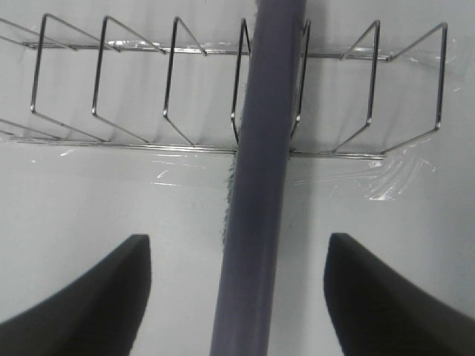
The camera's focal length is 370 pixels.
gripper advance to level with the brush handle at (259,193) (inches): 3.5
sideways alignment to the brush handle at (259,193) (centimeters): 1.4 right
